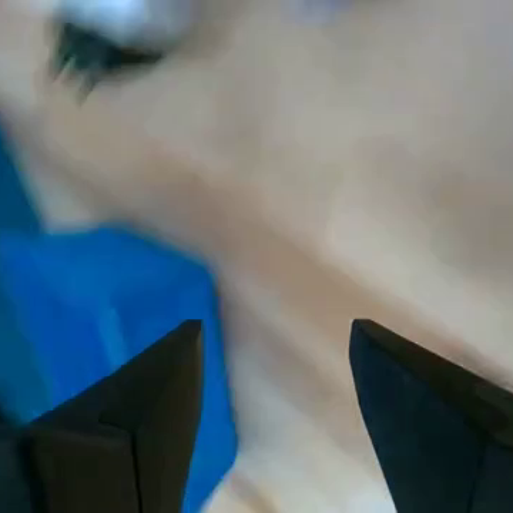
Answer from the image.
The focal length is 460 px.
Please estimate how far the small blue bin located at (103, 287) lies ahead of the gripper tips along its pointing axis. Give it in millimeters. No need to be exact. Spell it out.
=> Sixty-four millimetres
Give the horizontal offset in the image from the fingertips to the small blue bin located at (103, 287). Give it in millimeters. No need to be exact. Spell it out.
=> Sixty-one millimetres left
